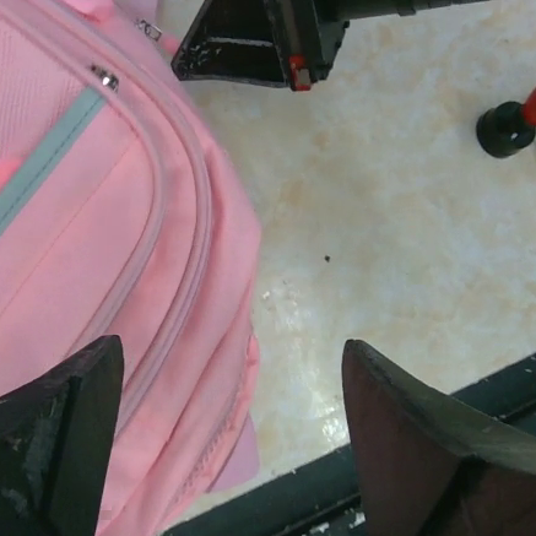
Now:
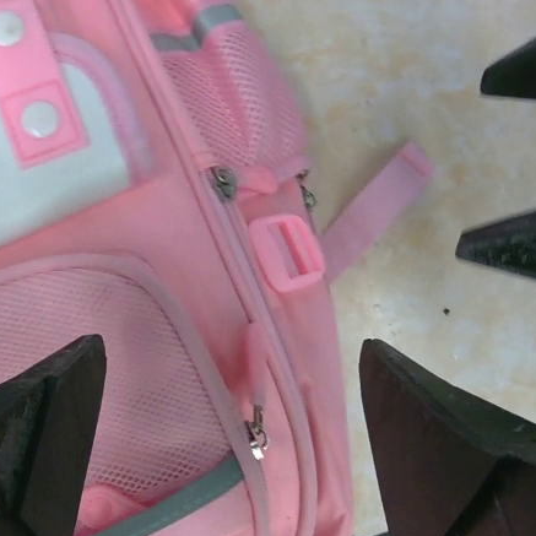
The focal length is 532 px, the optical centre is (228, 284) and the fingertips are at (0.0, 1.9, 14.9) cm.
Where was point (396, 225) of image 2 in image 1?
[272, 187]
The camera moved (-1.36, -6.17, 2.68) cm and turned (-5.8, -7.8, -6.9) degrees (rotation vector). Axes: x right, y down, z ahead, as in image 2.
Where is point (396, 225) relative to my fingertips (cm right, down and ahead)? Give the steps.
In image 1: (272, 187)
Lens distortion: small
With the camera's turn undone = (272, 187) rotated by (5.8, 7.8, 6.9) degrees = (363, 138)
Disparity in y = 138 - 225 = -87 px
Pixels from centre = 138 - 284 = -146 px
Depth = (focal length * move down - pixels from centre * move ahead) / disparity = (532 * (-6.17) - (-146) * 2.68) / (-87) = (-3282.44 - (-391.28)) / (-87) = -2891.16 / (-87) = 33.2 cm
Right of the camera = (x - centre x) * depth / focal length = (396 - 228) * 33.2 / 532 = 10.5 cm
Down from the camera = (y - centre y) * depth / focal length = (225 - 284) * 33.2 / 532 = -3.7 cm
From the fingertips = (right, down, depth) - fingertips = (10.5, -3.7, 33.2) - (0.0, 1.9, 14.9) = (10.5, -5.6, 18.3) cm
Between the fingers? no
